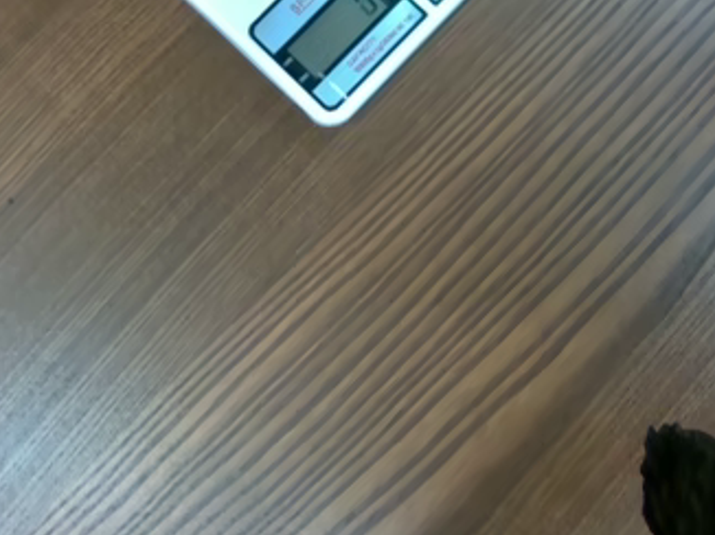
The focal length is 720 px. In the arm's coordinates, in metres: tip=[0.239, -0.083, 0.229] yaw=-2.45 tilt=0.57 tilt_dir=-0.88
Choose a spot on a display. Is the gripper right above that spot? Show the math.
Display: pixel (358, 7)
Where the gripper would land: (331, 339)
Offset right in the image ≈ 0.011 m
Offset up in the image ≈ 0.152 m
Image right, in the arm's axes = (cos(yaw), sin(yaw)) = (cos(-2.45), sin(-2.45)) = (-0.770, -0.638)
Image up, in the arm's axes = (-sin(yaw), cos(yaw)) = (0.638, -0.770)
Move = offset right · image right + offset up · image up = 0.011 · (-0.770, -0.638) + 0.152 · (0.638, -0.770) = (0.089, -0.124) m
Goal = tip + move = (0.239, -0.083) + (0.089, -0.124) = (0.328, -0.207) m
Length of the move = √(0.089² + (-0.124)²) = 0.153 m
Lined up (within 0.02 m)? 0.153 ≥ 0.02, so no
